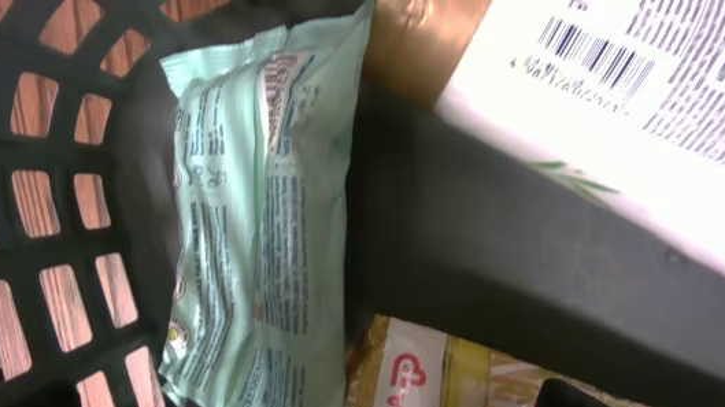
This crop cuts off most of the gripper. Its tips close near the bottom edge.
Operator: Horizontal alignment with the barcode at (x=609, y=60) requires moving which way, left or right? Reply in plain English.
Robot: I'd say right.
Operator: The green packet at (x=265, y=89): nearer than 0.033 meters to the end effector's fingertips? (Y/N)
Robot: N
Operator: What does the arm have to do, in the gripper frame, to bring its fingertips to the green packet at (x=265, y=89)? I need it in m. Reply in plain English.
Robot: Move the gripper 0.008 meters to the left, 0.058 meters up and 0.056 meters forward.
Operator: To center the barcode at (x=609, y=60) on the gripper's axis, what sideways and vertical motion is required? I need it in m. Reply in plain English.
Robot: Aligning the claw with the barcode at (x=609, y=60) in the gripper frame takes 0.072 meters to the right and 0.066 meters up.
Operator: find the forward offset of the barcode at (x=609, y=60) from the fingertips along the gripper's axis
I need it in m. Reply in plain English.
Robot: That'd be 0.040 meters.
